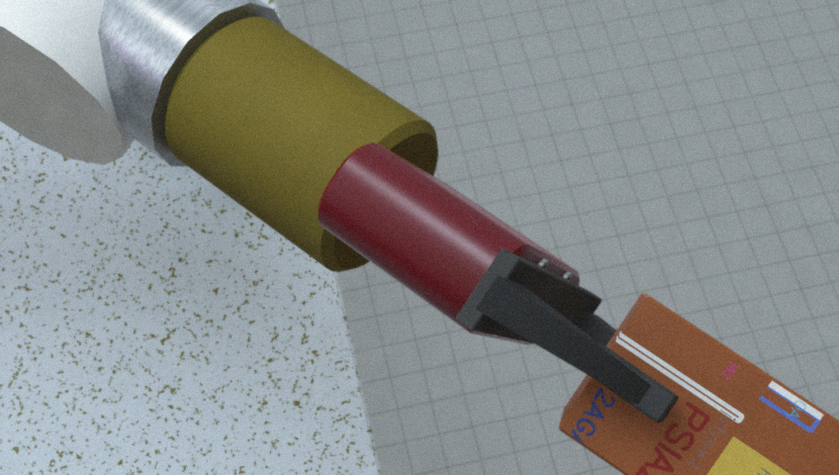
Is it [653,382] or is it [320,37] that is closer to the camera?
[653,382]

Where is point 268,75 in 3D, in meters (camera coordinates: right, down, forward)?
(-0.048, -0.052, 0.367)

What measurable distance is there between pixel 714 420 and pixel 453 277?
79mm

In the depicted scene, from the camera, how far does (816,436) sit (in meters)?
0.296

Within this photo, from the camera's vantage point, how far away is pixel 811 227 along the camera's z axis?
161.8 centimetres

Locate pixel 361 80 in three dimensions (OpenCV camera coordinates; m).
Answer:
(-0.019, -0.052, 0.378)

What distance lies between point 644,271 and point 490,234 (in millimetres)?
1297

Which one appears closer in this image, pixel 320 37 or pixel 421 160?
pixel 421 160

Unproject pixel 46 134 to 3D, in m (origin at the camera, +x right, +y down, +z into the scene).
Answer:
(-0.141, -0.039, 0.433)

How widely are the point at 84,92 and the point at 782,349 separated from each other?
4.307 feet

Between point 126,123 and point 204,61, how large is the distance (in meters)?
0.041

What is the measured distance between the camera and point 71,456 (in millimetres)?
602

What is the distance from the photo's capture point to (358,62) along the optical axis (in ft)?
5.655

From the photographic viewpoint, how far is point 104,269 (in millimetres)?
650

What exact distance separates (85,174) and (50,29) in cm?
31.2

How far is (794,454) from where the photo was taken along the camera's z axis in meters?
0.296

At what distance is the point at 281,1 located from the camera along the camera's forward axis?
177.1cm

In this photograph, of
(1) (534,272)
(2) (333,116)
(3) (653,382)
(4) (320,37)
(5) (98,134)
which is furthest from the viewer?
(4) (320,37)

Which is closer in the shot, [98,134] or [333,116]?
[333,116]

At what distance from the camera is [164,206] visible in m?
0.668

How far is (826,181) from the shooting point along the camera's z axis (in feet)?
5.417

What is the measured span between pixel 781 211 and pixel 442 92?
1.700 ft

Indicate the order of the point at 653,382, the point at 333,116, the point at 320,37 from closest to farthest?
the point at 653,382, the point at 333,116, the point at 320,37
